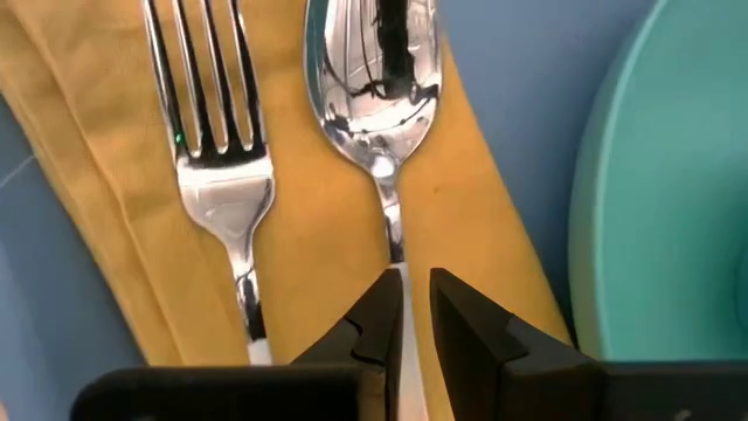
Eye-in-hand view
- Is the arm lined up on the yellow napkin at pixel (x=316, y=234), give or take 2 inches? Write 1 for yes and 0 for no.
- 1
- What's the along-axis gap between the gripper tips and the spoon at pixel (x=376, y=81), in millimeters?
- About 23 millimeters.
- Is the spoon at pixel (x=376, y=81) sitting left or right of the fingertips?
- Hmm, left.
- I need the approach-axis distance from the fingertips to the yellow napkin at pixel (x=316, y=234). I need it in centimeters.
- 0.8 centimeters ahead.
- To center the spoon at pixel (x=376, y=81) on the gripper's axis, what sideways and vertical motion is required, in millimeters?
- The gripper should go 10 millimeters left and 54 millimeters up.
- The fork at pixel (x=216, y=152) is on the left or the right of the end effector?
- The answer is left.
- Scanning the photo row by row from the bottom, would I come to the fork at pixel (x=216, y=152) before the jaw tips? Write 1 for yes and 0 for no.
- 0.
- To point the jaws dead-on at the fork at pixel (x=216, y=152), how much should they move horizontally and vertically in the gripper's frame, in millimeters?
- To center the fork at pixel (x=216, y=152) on the tool axis, the gripper moves 55 millimeters left and 36 millimeters up.
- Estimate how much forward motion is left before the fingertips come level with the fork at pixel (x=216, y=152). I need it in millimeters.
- Still 8 millimeters.
